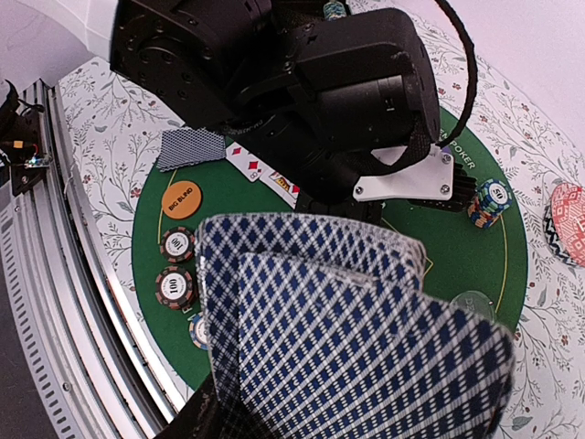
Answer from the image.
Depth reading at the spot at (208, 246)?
approx. 6.7 cm
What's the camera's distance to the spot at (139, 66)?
approx. 12.7 cm
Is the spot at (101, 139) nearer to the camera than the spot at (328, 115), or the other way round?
the spot at (328, 115)
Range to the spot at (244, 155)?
approx. 36.5 cm
